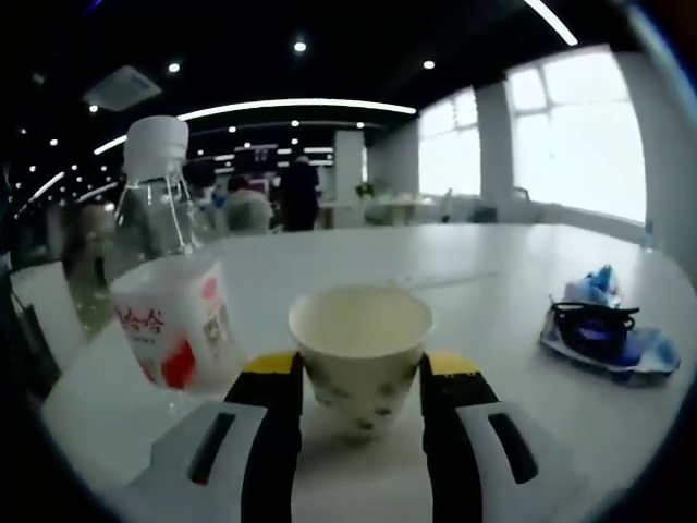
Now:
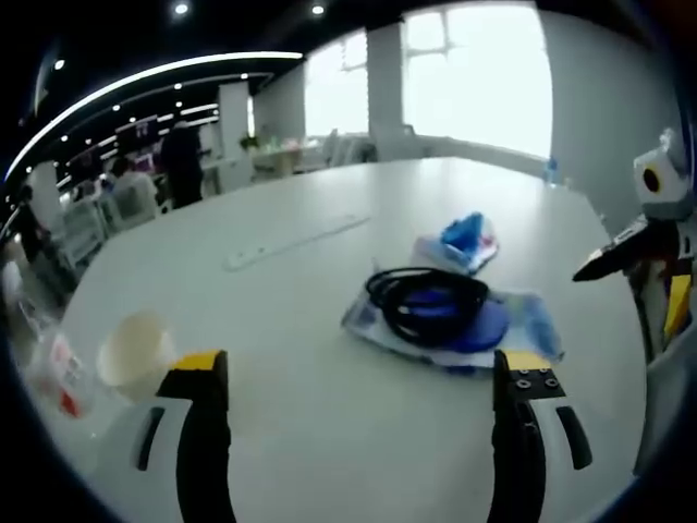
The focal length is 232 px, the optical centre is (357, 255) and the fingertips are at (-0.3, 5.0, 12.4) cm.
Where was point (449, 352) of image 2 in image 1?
[612, 363]
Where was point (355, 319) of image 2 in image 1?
[546, 337]
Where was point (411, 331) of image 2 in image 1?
[586, 347]
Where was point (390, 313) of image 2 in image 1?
[568, 334]
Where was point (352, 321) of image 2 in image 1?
[544, 338]
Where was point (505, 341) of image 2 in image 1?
[643, 358]
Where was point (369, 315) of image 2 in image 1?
[554, 334]
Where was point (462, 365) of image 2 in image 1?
[625, 370]
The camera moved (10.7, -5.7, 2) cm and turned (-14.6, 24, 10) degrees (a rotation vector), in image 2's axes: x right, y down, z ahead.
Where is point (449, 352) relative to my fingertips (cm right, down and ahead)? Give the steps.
In image 1: (612, 363)
Lens distortion: too large to triangulate
Estimated depth ≈ 17.3 cm
Right of the camera ≈ 7.8 cm
Down from the camera ≈ 8.3 cm
Offset = (right, down, depth) - fingertips = (7.8, 8.3, 17.3) - (-0.3, 5.0, 12.4) = (8.1, 3.3, 4.9) cm
Would the fingertips close on that exact spot? no
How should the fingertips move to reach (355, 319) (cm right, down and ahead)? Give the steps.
In image 1: (546, 337)
Lens distortion: too large to triangulate
Estimated depth ≈ 20.5 cm
Right of the camera ≈ -0.2 cm
Down from the camera ≈ 5.9 cm
Offset = (right, down, depth) - fingertips = (-0.2, 5.9, 20.5) - (-0.3, 5.0, 12.4) = (0.1, 0.9, 8.1) cm
Would the fingertips close on that exact spot? no
